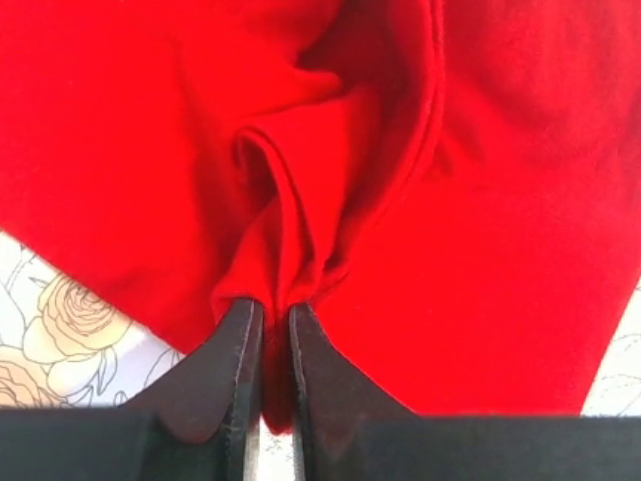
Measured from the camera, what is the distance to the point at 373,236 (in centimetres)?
18.8

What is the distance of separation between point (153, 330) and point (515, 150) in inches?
5.45

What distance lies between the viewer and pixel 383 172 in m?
0.161

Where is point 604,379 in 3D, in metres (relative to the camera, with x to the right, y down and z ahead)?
(0.116, 0.057, 0.246)

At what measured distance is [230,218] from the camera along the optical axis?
16.7cm

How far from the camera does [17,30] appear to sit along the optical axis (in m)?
0.153

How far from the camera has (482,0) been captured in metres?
0.201

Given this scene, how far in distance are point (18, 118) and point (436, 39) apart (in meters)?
0.122

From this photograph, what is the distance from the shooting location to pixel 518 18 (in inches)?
8.14

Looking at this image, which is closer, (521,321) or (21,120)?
(21,120)

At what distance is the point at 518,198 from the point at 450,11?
0.069 metres

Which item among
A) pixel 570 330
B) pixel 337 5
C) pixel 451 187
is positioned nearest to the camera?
pixel 337 5

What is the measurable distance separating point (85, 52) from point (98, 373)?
9.2 cm

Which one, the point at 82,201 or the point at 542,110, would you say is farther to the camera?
the point at 542,110

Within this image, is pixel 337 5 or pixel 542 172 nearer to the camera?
pixel 337 5

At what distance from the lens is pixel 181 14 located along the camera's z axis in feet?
0.550

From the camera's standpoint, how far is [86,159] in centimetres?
16.0

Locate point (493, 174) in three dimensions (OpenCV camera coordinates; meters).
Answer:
(0.060, -0.023, 0.208)

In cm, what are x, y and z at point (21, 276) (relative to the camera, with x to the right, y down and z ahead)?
(-8.4, 1.0, 15.7)

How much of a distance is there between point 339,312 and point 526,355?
3.01 inches

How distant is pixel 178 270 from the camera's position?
16.5 centimetres

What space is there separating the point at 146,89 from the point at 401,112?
0.245ft

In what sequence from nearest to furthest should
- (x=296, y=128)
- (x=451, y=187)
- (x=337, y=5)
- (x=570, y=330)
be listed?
1. (x=296, y=128)
2. (x=337, y=5)
3. (x=451, y=187)
4. (x=570, y=330)
